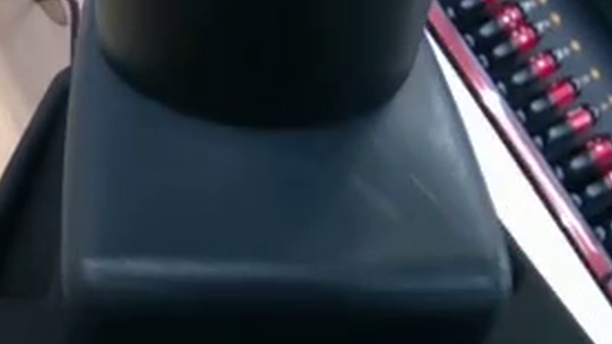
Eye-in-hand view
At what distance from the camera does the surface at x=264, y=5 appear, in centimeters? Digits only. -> 6.3
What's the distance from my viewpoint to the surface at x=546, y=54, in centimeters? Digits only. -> 175.5
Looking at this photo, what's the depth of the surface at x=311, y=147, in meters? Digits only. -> 0.073
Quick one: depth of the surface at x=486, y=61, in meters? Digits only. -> 1.739
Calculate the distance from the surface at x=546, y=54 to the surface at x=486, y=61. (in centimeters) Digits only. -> 13.6
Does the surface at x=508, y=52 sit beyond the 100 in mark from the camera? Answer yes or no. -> no
